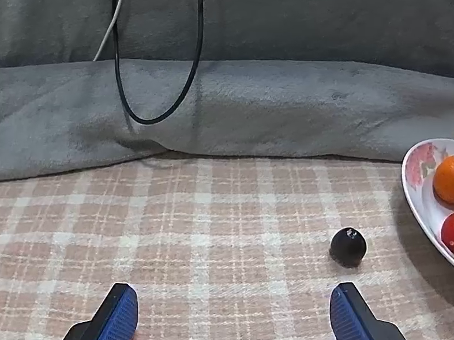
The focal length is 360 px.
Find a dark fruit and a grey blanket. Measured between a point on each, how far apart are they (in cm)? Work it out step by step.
Dark fruit: at (348, 246), depth ≈ 22.4 cm
Grey blanket: at (21, 121), depth ≈ 25.5 cm
Offset in the image plane ≈ 27.1 cm
Depth offset = 25.5 - 22.4 = 3.1 cm
Straight-line distance = √(offset in the image plane² + depth offset²) = √(27.1² + 3.1²) = 27.3 cm
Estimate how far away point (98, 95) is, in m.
0.263
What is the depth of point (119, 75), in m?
0.266
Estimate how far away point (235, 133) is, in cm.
28.6
